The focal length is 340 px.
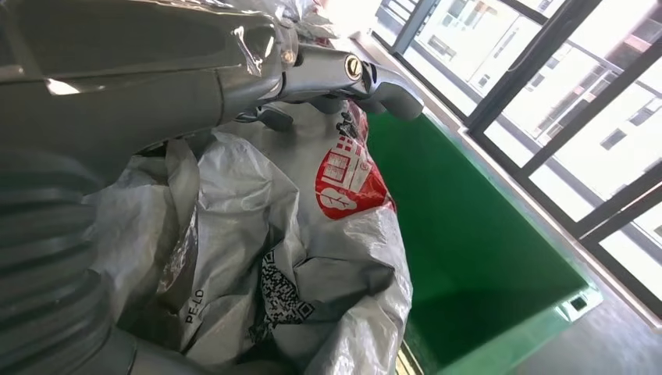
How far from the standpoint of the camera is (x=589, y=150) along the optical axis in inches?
101.71

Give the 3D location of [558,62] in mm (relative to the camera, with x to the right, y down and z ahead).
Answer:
(1845, -1032, 2712)

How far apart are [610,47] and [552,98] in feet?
1.57

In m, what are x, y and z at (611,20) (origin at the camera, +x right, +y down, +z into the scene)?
(2.053, -1.240, 2.449)

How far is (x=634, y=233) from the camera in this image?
2370 millimetres

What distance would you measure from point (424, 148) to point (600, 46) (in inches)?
118.43

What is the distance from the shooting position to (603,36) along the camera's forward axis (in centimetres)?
248.7

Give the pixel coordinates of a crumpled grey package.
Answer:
[312,234]

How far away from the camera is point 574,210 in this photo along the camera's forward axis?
8.594ft

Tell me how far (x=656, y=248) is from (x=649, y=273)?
180 millimetres

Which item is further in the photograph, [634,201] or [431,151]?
[634,201]

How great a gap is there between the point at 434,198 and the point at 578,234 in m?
2.78

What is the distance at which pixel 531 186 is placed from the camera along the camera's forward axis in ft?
9.28

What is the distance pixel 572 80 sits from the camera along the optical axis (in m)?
2.64

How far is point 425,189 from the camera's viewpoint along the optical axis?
415 millimetres

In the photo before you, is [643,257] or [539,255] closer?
[539,255]

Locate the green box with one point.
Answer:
(468, 234)

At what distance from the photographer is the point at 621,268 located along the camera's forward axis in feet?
7.87
